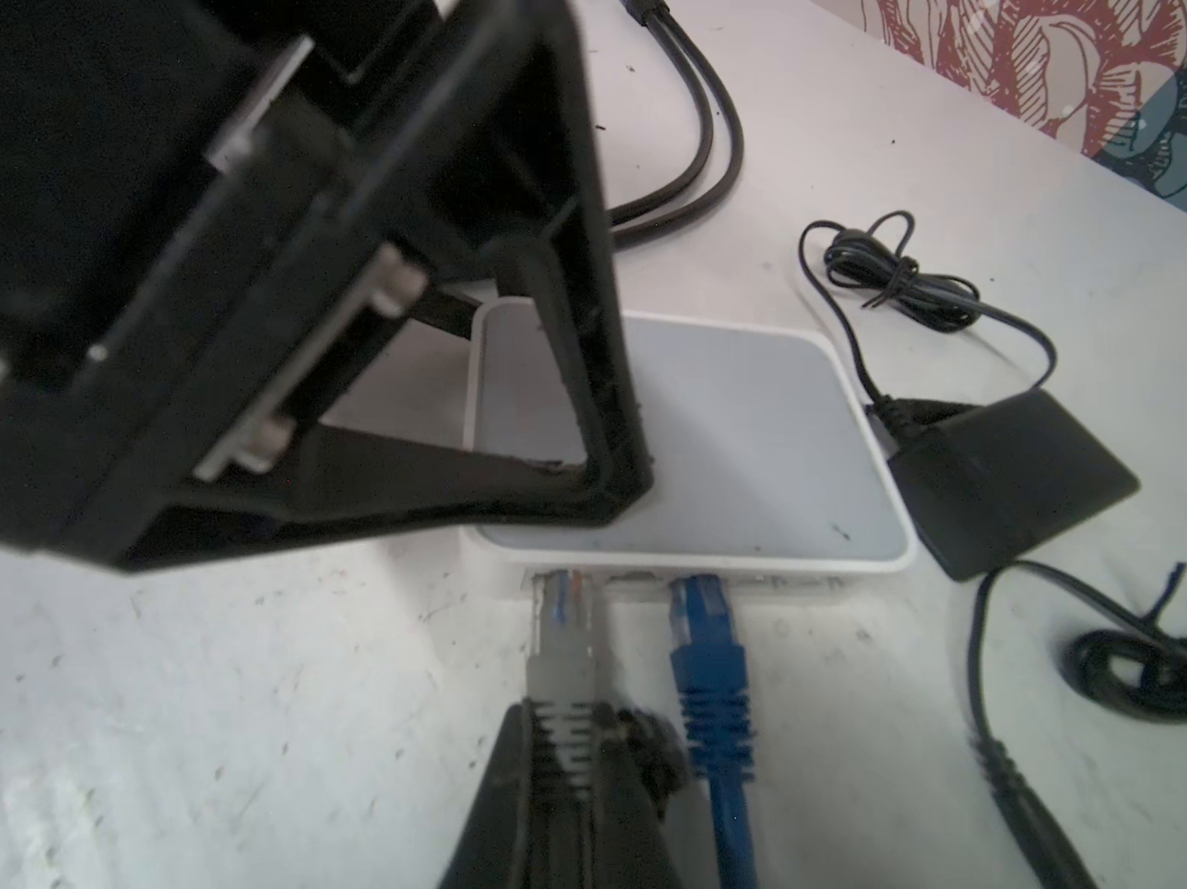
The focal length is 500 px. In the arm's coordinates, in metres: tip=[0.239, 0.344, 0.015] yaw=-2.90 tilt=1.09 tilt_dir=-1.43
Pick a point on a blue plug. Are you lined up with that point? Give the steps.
Blue plug: at (703, 620)
Where the gripper would land, going straight down: (554, 727)
Offset right in the image ≈ 0.029 m
Offset up in the image ≈ 0.017 m
Image right, in the arm's axes = (cos(yaw), sin(yaw)) = (cos(-2.90), sin(-2.90)) = (-0.971, -0.239)
Image up, in the arm's axes = (-sin(yaw), cos(yaw)) = (0.239, -0.971)
Move = offset right · image right + offset up · image up = 0.029 · (-0.971, -0.239) + 0.017 · (0.239, -0.971) = (-0.024, -0.023) m
New position = tip + move = (0.239, 0.344) + (-0.024, -0.023) = (0.215, 0.321) m
Length of the move = √((-0.024)² + (-0.023)²) = 0.033 m
Lined up (within 0.02 m)? 0.033 ≥ 0.02, so no
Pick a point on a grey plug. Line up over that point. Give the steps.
Grey plug: at (563, 620)
Where the gripper would land, going straight down: (554, 727)
Offset right in the image ≈ 0.000 m
Offset up in the image ≈ 0.016 m
Image right, in the arm's axes = (cos(yaw), sin(yaw)) = (cos(-2.90), sin(-2.90)) = (-0.971, -0.239)
Image up, in the arm's axes = (-sin(yaw), cos(yaw)) = (0.239, -0.971)
Move = offset right · image right + offset up · image up = 0.000 · (-0.971, -0.239) + 0.016 · (0.239, -0.971) = (0.004, -0.016) m
New position = tip + move = (0.239, 0.344) + (0.004, -0.016) = (0.243, 0.328) m
Length of the move = √(0.004² + (-0.016)²) = 0.016 m
Lined up before moving (within 0.02 m)? 0.016 < 0.02, so yes
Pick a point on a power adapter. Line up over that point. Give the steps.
Power adapter: at (1009, 480)
Where the gripper would land, going straight down: (554, 727)
Offset right in the image ≈ 0.112 m
Offset up in the image ≈ 0.051 m
Image right, in the arm's axes = (cos(yaw), sin(yaw)) = (cos(-2.90), sin(-2.90)) = (-0.971, -0.239)
Image up, in the arm's axes = (-sin(yaw), cos(yaw)) = (0.239, -0.971)
Move = offset right · image right + offset up · image up = 0.112 · (-0.971, -0.239) + 0.051 · (0.239, -0.971) = (-0.097, -0.076) m
New position = tip + move = (0.239, 0.344) + (-0.097, -0.076) = (0.142, 0.268) m
Length of the move = √((-0.097)² + (-0.076)²) = 0.123 m
Lined up before moving (within 0.02 m)? 0.123 ≥ 0.02, so no
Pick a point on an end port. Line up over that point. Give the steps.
End port: at (559, 575)
Where the gripper would land, going straight down: (554, 727)
Offset right in the image ≈ 0.000 m
Offset up in the image ≈ 0.024 m
Image right, in the arm's axes = (cos(yaw), sin(yaw)) = (cos(-2.90), sin(-2.90)) = (-0.971, -0.239)
Image up, in the arm's axes = (-sin(yaw), cos(yaw)) = (0.239, -0.971)
Move = offset right · image right + offset up · image up = 0.000 · (-0.971, -0.239) + 0.024 · (0.239, -0.971) = (0.006, -0.023) m
New position = tip + move = (0.239, 0.344) + (0.006, -0.023) = (0.245, 0.321) m
Length of the move = √(0.006² + (-0.023)²) = 0.024 m
Lined up before moving (within 0.02 m)? 0.024 ≥ 0.02, so no
